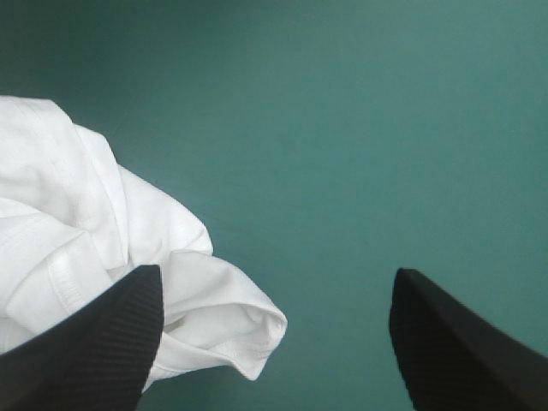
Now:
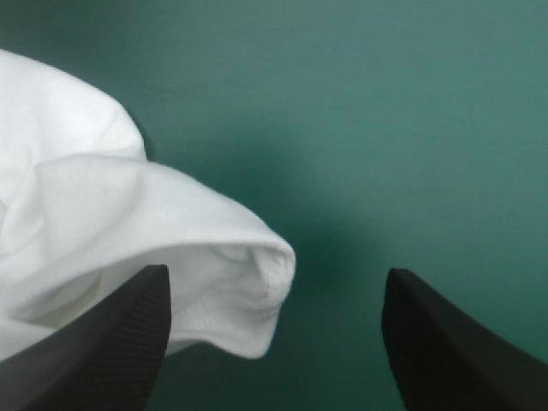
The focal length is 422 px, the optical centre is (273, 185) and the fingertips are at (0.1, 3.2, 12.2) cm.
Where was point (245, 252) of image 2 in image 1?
[263, 313]
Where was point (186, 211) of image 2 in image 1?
[247, 289]
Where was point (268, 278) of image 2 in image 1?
[271, 333]
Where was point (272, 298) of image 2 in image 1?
[270, 345]
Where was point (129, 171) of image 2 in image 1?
[222, 265]
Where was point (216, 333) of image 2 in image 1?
[236, 361]
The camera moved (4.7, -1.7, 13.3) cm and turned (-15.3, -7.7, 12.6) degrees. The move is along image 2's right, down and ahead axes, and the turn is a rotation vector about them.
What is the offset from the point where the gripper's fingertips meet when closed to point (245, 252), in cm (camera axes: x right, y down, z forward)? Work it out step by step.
Same point in image 1: (263, 313)
Lens distortion: small
Corrected for the turn = (263, 313) rotated by (15.3, 7.7, -12.6) degrees = (334, 191)
Shift in x = 334 - 245 = 89 px
Pixels from centre = 334 - 273 = 61 px
Depth = (focal length * move right - pixels from centre * move ahead) / shift = (422 * 4.7 - 61 * 13.3) / 89 = (1983.4 - 811.3) / 89 = 1172.1 / 89 = 13.2 cm
Right of the camera = (x - centre x) * depth / focal length = (245 - 273) * 13.2 / 422 = -0.9 cm
Down from the camera = (y - centre y) * depth / focal length = (252 - 185) * 13.2 / 422 = 2.1 cm
From the fingertips = (right, down, depth) - fingertips = (-0.9, 2.1, 13.2) - (0.1, 3.2, 12.2) = (-1.0, -1.1, 1.0) cm
Would closing now pinch that exact spot? maybe
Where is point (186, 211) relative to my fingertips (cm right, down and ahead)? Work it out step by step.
Same point in image 1: (247, 289)
Lens distortion: small
Corrected for the turn = (247, 289) rotated by (15.3, 7.7, -12.6) degrees = (314, 172)
Shift in x = 314 - 186 = 128 px
Pixels from centre = 314 - 273 = 41 px
Depth = (focal length * move right - pixels from centre * move ahead) / shift = (422 * 4.7 - 41 * 13.3) / 128 = (1983.4 - 545.3) / 128 = 1438.1 / 128 = 11.2 cm
Right of the camera = (x - centre x) * depth / focal length = (186 - 273) * 11.2 / 422 = -2.3 cm
Down from the camera = (y - centre y) * depth / focal length = (211 - 185) * 11.2 / 422 = 0.7 cm
From the fingertips = (right, down, depth) - fingertips = (-2.3, 0.7, 11.2) - (0.1, 3.2, 12.2) = (-2.4, -2.5, -1.0) cm
Would closing now pinch that exact spot? no
